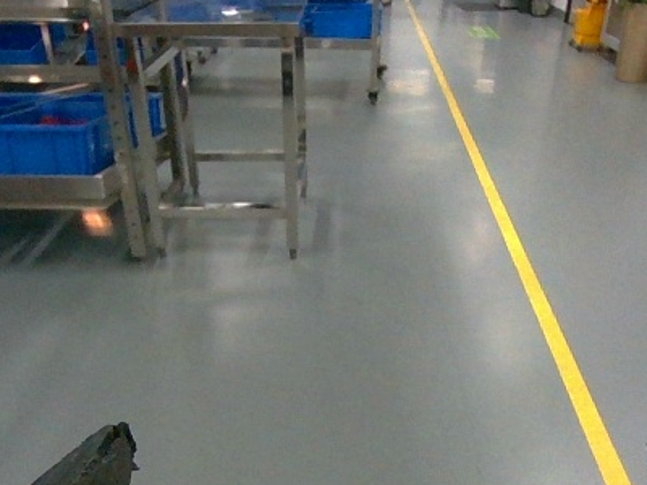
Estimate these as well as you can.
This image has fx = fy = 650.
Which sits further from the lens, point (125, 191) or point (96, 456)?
point (125, 191)

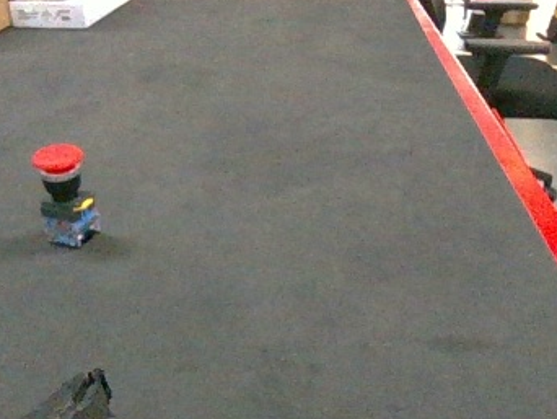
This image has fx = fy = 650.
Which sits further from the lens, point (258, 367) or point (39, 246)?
point (39, 246)

